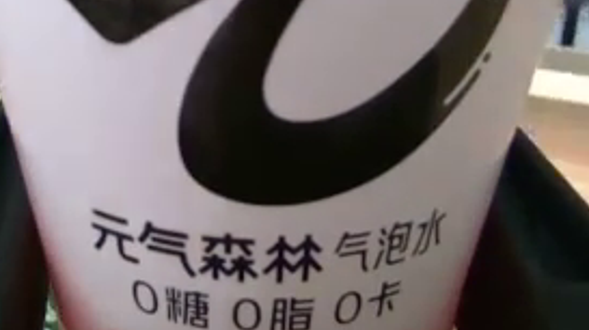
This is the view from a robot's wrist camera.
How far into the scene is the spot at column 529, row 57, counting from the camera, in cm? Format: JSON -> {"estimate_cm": 7.2}
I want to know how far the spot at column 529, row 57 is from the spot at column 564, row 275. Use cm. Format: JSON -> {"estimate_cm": 3.1}
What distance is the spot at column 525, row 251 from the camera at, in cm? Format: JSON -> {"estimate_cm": 8.8}
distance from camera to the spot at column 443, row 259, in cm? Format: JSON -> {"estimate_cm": 8.3}
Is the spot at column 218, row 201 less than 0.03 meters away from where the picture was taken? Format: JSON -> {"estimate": false}
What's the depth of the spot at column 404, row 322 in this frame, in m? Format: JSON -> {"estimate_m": 0.085}
